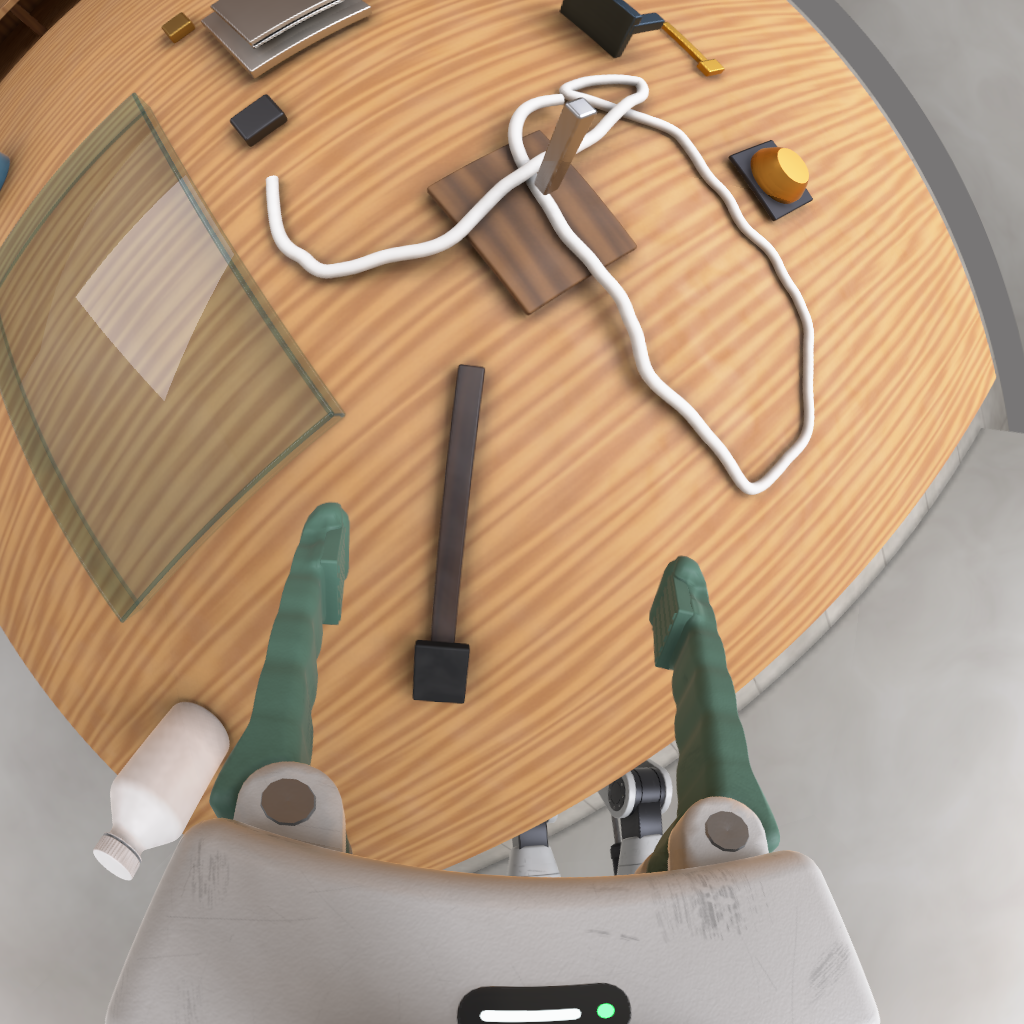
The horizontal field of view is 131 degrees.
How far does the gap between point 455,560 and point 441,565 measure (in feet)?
0.03

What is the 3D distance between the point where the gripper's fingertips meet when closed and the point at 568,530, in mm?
154

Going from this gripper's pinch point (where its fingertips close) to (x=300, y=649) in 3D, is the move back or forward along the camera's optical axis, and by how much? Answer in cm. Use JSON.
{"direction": "back", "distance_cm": 8.1}

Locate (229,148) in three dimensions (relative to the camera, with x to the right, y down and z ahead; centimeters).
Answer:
(-22.8, -29.4, 22.5)

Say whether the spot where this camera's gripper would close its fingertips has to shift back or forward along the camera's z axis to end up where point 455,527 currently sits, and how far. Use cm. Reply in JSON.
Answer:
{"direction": "forward", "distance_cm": 12.5}

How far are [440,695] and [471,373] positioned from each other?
23.2 centimetres

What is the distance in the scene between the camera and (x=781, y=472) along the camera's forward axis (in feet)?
1.07

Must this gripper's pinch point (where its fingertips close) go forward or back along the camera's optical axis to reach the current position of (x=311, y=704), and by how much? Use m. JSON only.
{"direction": "back", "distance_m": 0.077}

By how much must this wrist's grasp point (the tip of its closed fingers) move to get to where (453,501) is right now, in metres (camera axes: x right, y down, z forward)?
(-0.037, -0.028, 0.121)

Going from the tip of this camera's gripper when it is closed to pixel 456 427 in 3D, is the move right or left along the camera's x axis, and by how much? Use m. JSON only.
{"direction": "left", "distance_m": 0.034}

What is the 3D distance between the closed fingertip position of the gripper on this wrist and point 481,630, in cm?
17.2

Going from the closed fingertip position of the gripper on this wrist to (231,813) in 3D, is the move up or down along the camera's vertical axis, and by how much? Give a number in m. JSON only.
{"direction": "down", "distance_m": 0.030}

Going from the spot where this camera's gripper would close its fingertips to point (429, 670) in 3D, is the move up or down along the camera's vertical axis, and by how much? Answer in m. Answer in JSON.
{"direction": "down", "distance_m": 0.094}

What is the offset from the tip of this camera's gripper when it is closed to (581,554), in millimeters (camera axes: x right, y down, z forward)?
(54, 10, 153)

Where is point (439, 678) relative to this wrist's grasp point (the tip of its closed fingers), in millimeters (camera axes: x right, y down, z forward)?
(-51, 101, 136)

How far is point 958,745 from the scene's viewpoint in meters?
0.62

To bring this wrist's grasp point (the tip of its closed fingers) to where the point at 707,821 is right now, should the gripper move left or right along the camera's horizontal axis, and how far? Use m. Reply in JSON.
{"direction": "right", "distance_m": 0.038}

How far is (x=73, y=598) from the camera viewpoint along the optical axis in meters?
0.28

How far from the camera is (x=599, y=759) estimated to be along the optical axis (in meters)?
0.38
